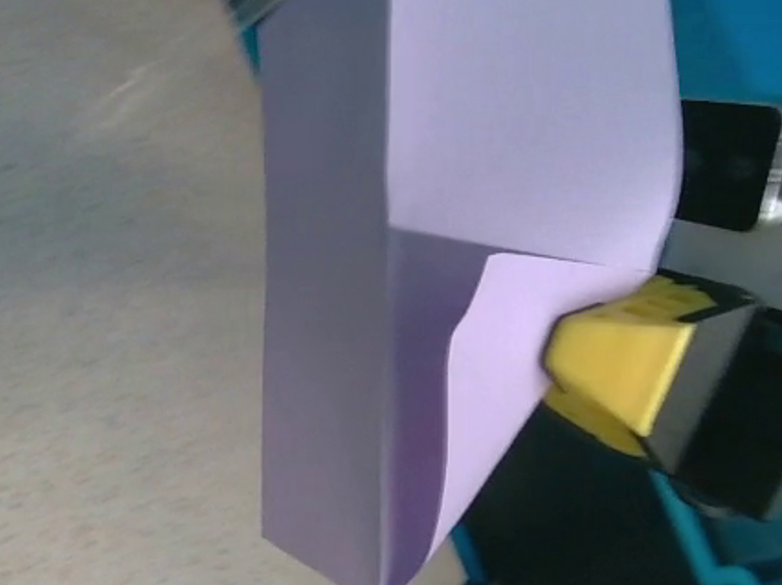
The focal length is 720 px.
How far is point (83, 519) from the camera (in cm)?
37.6
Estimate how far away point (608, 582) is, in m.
0.740
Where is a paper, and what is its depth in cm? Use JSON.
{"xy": [393, 204], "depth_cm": 18.3}
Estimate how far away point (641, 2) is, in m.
0.207
